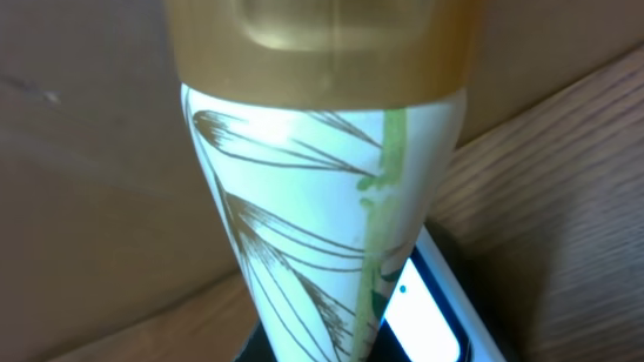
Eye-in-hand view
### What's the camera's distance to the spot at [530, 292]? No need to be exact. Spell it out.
Twenty-two centimetres.

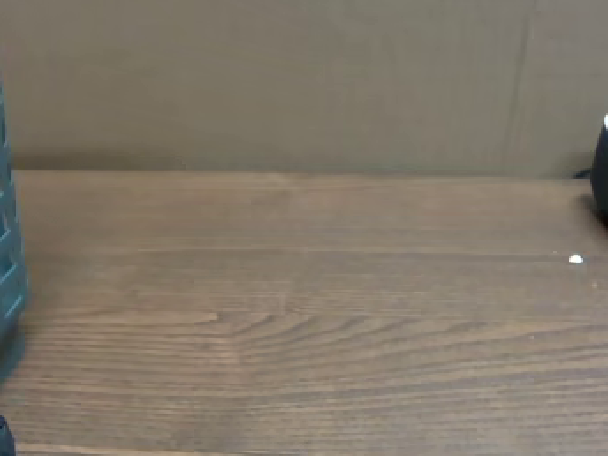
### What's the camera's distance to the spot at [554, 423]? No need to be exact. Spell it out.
Thirty-one centimetres.

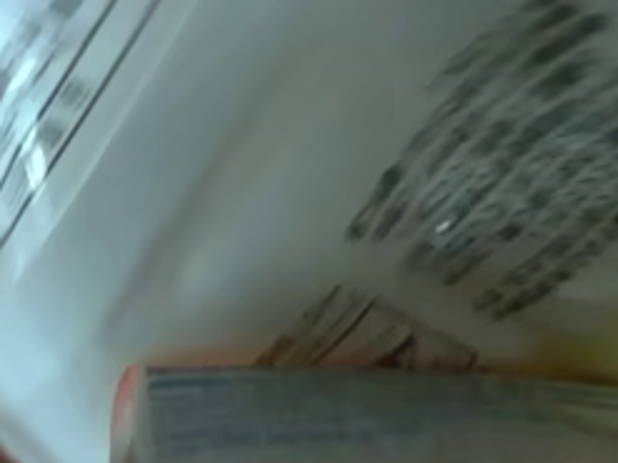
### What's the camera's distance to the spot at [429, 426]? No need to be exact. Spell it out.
Eleven centimetres.

